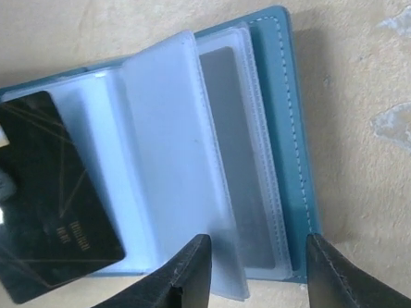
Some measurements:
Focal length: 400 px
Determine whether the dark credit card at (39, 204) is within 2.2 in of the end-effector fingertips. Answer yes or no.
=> no
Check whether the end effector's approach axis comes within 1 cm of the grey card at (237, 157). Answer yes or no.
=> no
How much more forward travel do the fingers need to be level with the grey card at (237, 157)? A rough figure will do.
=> 0.02 m
